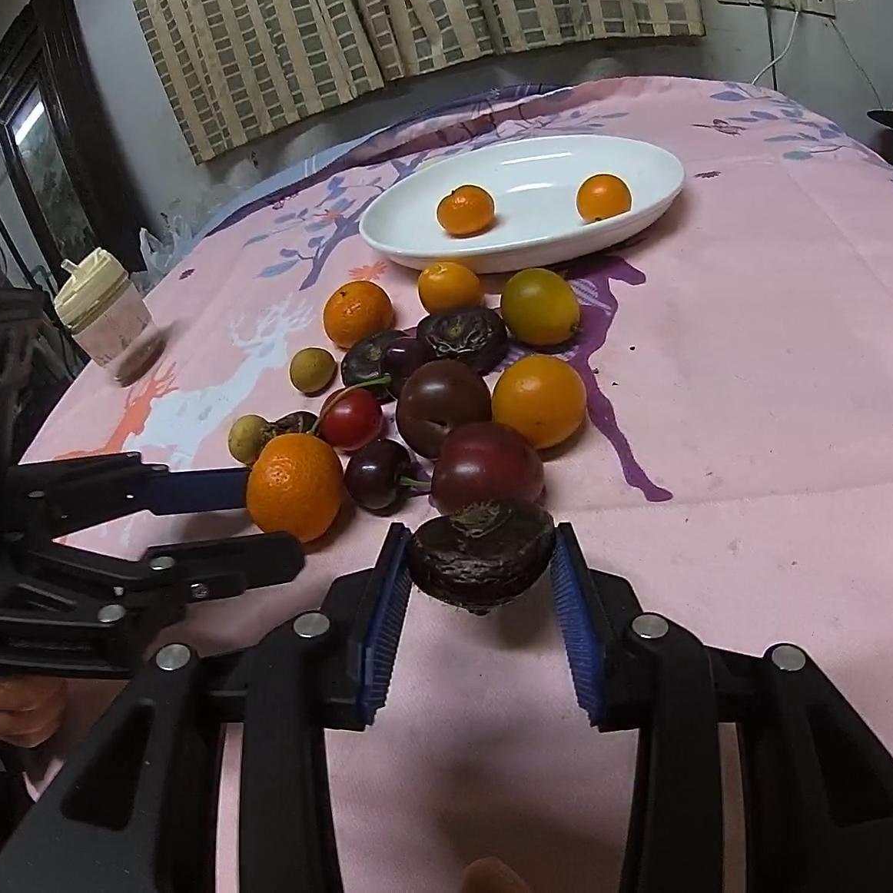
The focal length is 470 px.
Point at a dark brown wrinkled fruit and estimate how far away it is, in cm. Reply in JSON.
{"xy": [477, 558], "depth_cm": 10.2}
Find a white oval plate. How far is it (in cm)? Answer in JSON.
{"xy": [532, 180], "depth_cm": 39.7}
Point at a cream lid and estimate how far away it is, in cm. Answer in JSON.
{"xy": [97, 280], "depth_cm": 30.6}
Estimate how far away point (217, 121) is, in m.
1.014
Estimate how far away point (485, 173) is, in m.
0.421
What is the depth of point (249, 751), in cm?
4.7
